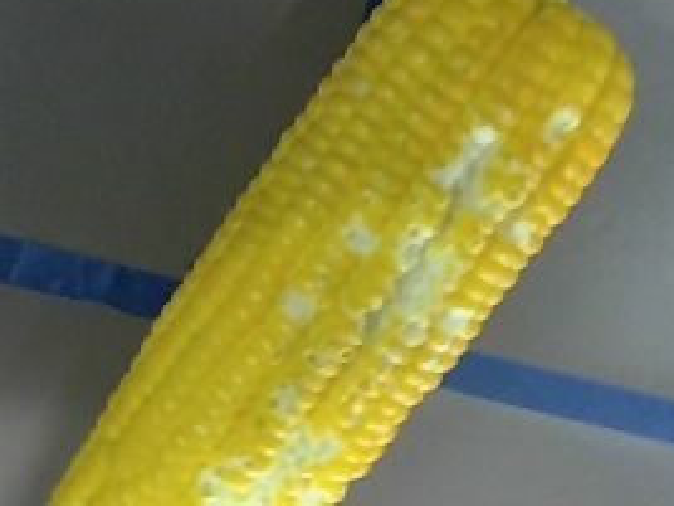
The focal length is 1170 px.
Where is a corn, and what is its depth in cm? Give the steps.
Position in the image: (358, 348)
Edges: (195, 265), (402, 420)
Size in the image = sqrt((402 - 195)**2 + (420 - 265)**2) = 259 px
Actual size ~ 4.8 cm
Distance = focal length * actual size / size in the image = 1170 * 4.8 / 259 = 21.7 cm
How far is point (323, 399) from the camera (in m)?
0.205
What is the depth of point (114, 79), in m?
0.240
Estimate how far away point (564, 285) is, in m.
0.259
